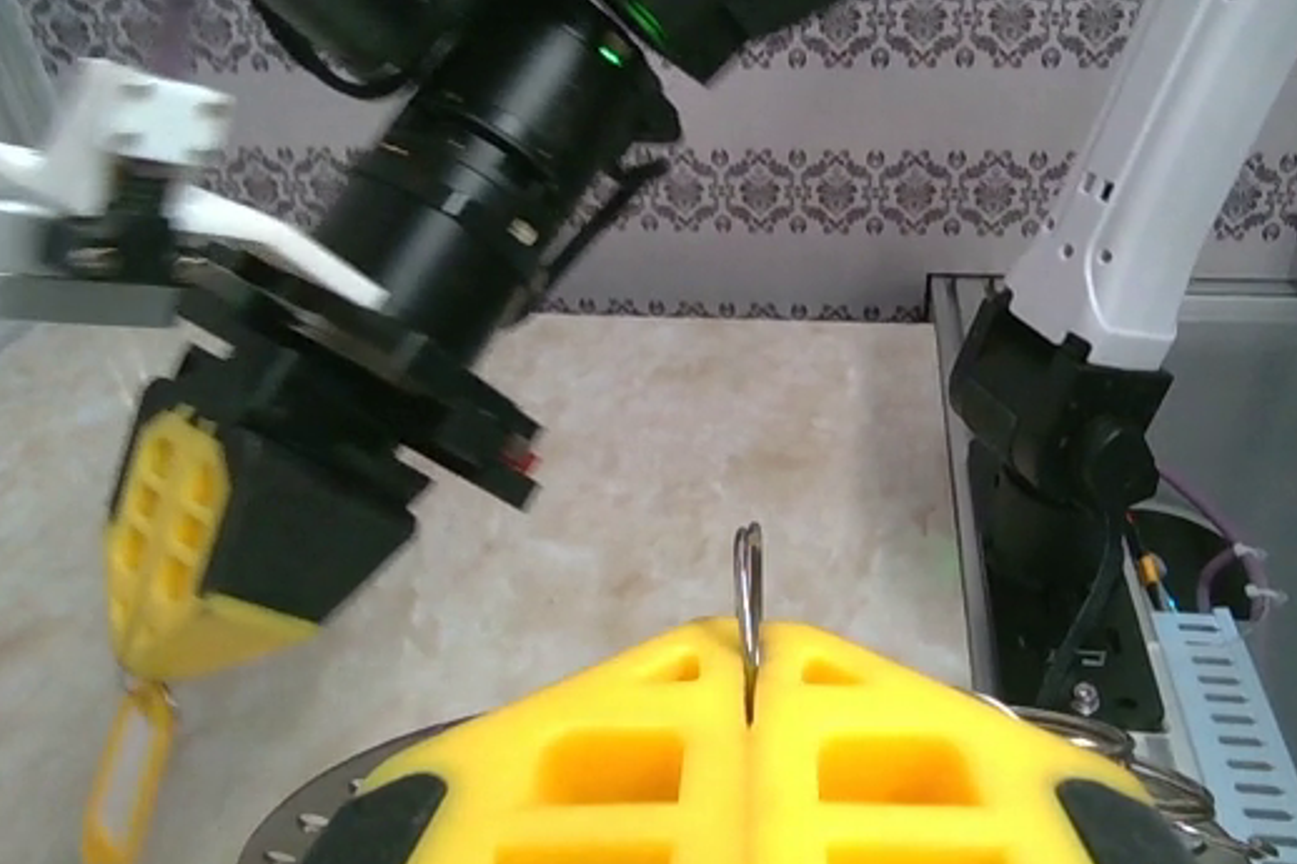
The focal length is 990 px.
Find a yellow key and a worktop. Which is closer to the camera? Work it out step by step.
Yellow key: at (123, 797), depth ≈ 24.3 cm
Worktop: at (709, 432), depth ≈ 62.6 cm
Compare the depths: 24.3 < 62.6
Answer: yellow key
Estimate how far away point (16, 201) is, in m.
0.18
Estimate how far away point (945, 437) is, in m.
0.61
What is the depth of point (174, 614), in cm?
22.3
